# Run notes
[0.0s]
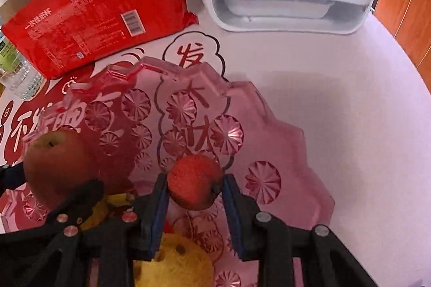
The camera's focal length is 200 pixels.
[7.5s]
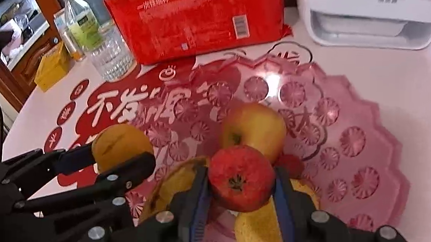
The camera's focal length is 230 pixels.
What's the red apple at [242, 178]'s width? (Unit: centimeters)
The span of the red apple at [242, 178] from edge to edge is 3.2 cm.
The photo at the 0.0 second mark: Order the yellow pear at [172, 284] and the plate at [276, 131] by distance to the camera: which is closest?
Comparing how far the yellow pear at [172, 284] and the plate at [276, 131] are from the camera, the nearer is the yellow pear.
